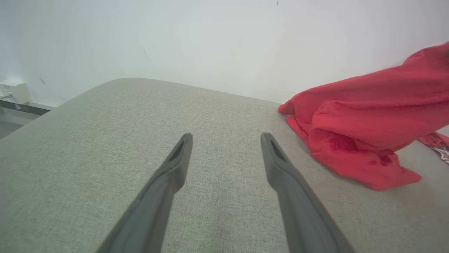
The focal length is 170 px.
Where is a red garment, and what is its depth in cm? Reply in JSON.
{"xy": [360, 116], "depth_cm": 23.6}
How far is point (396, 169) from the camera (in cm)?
21.8
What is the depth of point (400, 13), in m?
0.477
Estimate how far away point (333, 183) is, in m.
0.238
